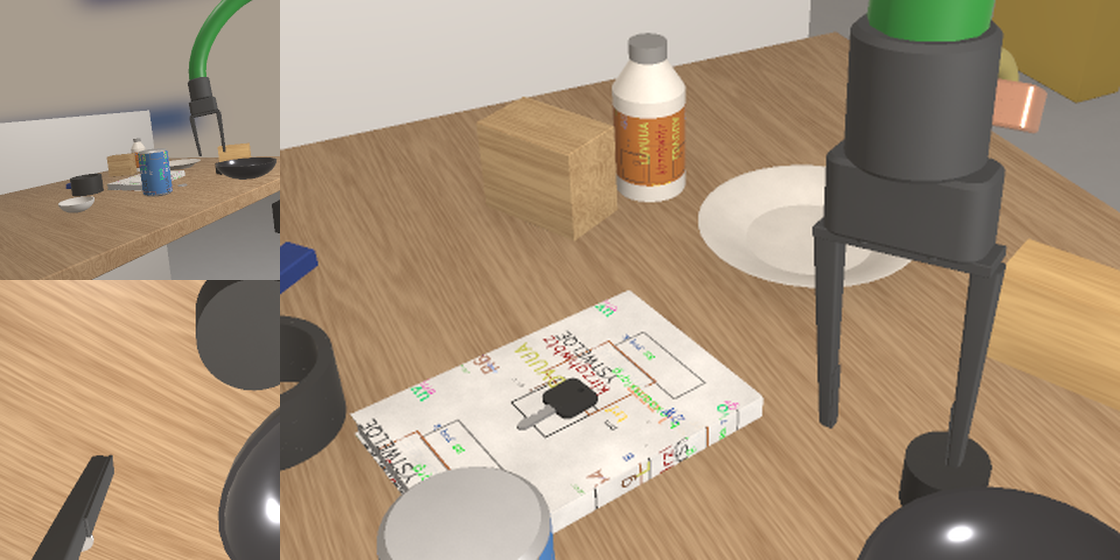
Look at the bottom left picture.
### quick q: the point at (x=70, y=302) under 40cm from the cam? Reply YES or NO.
YES.

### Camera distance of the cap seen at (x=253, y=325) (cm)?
17.3

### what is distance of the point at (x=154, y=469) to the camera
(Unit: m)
0.255

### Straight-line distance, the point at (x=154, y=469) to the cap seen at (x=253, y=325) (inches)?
4.3

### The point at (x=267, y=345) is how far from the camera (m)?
0.177

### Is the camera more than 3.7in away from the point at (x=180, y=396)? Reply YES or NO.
YES.

